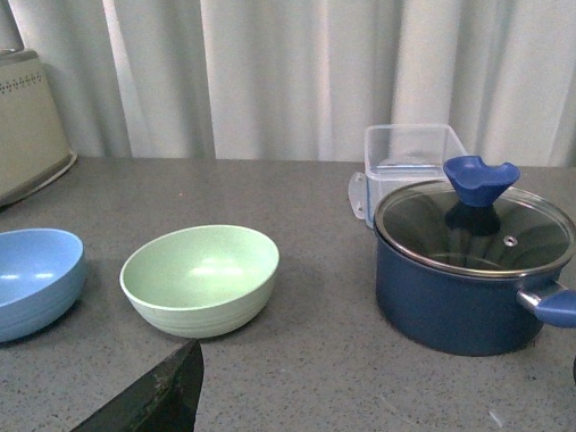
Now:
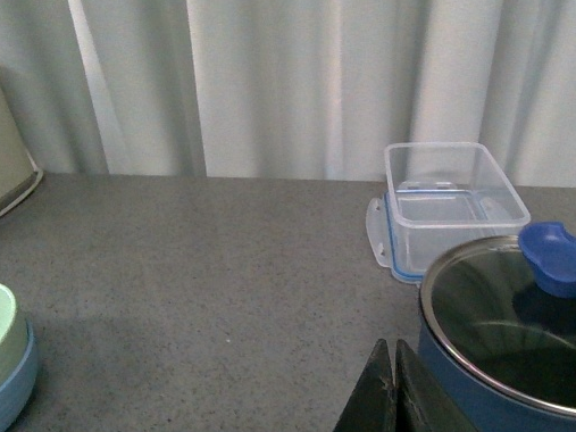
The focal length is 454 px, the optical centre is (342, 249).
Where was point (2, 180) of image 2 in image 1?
[46, 156]
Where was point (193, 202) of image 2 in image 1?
[204, 177]
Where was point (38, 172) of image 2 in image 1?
[72, 154]
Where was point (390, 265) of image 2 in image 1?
[365, 217]
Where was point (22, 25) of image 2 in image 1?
[66, 30]
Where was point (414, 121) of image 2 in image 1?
[393, 108]
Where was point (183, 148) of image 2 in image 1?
[196, 135]
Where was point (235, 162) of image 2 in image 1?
[241, 145]
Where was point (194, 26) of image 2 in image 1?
[207, 29]
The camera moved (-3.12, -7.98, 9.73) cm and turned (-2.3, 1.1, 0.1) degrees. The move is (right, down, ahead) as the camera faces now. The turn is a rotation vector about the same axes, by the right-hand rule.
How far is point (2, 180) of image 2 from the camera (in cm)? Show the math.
Match in image 1: (46, 156)
Lens distortion: small
With the camera's turn undone = (46, 156) rotated by (2.3, -1.1, -0.1) degrees = (30, 136)
Parallax in y = 136 - 180 = -44 px
Pixels from centre = 136 - 249 = -113 px
Depth = (focal length * move down - pixels from centre * move ahead) / parallax = (454 * (-7.98) - (-113) * 9.73) / (-44) = (-3622.92 - (-1099.49)) / (-44) = -2523.43 / (-44) = 57.4 cm
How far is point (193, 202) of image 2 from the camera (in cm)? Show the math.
Match in image 1: (204, 177)
Lens distortion: small
With the camera's turn undone = (204, 177) rotated by (2.3, -1.1, -0.1) degrees = (193, 158)
Parallax in y = 158 - 202 = -44 px
Pixels from centre = 158 - 249 = -91 px
Depth = (focal length * move down - pixels from centre * move ahead) / parallax = (454 * (-7.98) - (-91) * 9.73) / (-44) = (-3622.92 - (-885.43)) / (-44) = -2737.49 / (-44) = 62.2 cm
